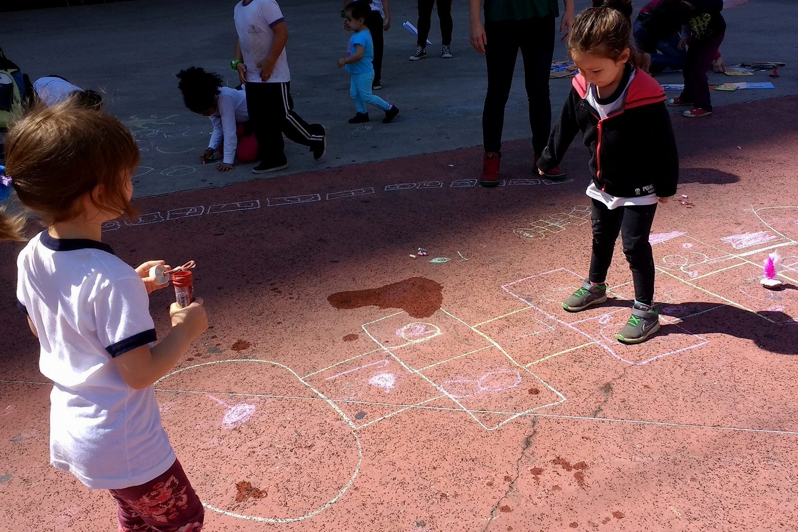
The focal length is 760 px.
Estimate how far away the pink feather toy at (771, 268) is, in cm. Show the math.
Endpoints: (769, 253), (772, 288)
Physical span ≈ 16.6 cm
Span in the image = √((772 - 769)² + (288 - 253)²) = 35 px
Depth = focal length × physical span / span in the image = 760 × 16.6 / 35 = 360.5 cm
